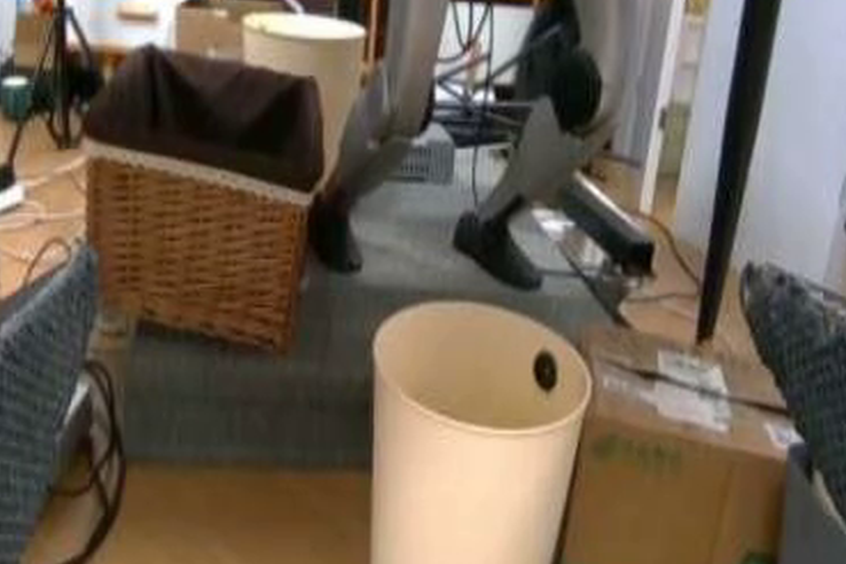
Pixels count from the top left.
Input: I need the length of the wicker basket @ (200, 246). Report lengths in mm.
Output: Approximately 287 mm.
